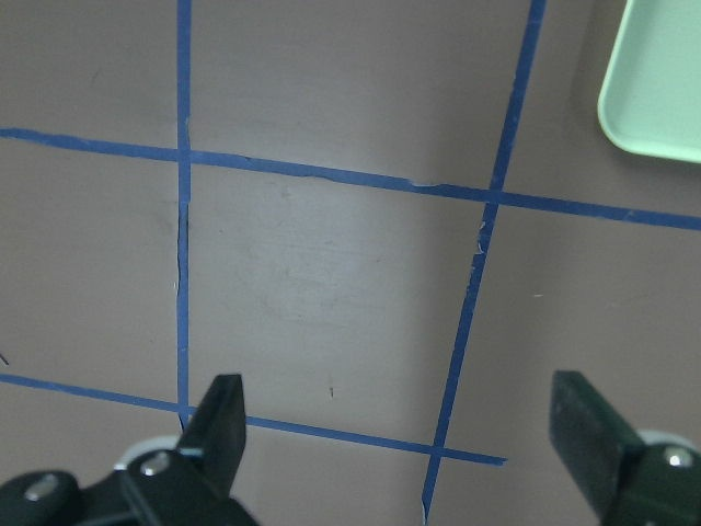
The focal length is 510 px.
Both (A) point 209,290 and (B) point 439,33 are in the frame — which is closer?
(B) point 439,33

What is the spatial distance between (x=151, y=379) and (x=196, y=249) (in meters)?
0.14

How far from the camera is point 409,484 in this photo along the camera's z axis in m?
0.47

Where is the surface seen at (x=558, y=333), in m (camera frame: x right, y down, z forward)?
(0.157, 0.057, 0.406)

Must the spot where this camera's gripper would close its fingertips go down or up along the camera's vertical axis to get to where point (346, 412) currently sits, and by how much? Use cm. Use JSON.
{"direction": "down", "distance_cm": 9.4}

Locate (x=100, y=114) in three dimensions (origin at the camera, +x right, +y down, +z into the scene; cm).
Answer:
(-19.4, -11.0, 38.2)

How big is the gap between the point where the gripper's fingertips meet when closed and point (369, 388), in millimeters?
287

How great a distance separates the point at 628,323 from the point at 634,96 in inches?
6.71

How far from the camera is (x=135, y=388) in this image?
0.47 m

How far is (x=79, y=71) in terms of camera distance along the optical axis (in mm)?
373

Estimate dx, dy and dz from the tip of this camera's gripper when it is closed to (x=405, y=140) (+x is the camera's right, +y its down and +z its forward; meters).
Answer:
(0.022, -0.124, 0.206)

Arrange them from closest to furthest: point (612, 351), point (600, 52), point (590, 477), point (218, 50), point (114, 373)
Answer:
1. point (590, 477)
2. point (600, 52)
3. point (218, 50)
4. point (612, 351)
5. point (114, 373)

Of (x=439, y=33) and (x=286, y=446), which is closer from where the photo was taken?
(x=439, y=33)

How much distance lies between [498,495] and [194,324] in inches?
12.39

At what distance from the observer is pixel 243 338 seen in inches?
17.00

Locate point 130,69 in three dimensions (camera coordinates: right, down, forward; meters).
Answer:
(-0.165, -0.138, 0.369)

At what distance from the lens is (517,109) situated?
35.1 cm

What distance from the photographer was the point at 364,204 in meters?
0.38

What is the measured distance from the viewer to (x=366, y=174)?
375mm

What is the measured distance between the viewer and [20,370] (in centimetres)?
47.5

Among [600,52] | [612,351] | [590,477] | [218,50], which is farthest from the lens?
[612,351]

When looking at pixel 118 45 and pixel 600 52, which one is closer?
pixel 600 52

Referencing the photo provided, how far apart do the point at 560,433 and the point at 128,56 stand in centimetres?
37.0

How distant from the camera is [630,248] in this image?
0.38m

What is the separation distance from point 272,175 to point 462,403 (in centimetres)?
24.6

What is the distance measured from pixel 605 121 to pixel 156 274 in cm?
35.7

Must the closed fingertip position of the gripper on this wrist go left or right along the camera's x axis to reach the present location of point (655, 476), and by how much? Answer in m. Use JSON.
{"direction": "right", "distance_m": 0.043}
